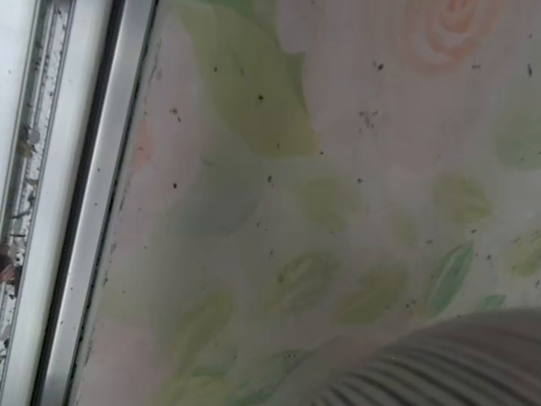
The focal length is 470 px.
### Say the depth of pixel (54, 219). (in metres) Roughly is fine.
0.15 metres

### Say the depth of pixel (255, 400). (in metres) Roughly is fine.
0.20 metres

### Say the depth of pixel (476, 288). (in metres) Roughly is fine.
0.23 metres

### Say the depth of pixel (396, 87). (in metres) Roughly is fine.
0.19 metres

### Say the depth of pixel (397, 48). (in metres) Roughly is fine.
0.19 metres

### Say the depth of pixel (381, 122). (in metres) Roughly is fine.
0.19 metres

